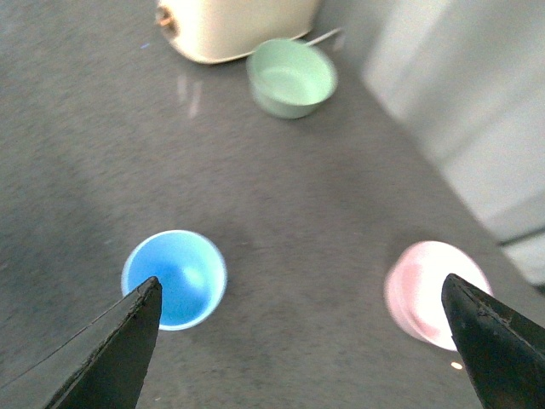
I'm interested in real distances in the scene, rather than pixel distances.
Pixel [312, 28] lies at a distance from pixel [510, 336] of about 60.5 centimetres.
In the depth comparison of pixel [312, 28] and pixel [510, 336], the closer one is pixel [510, 336].
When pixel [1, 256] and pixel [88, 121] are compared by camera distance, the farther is pixel [88, 121].
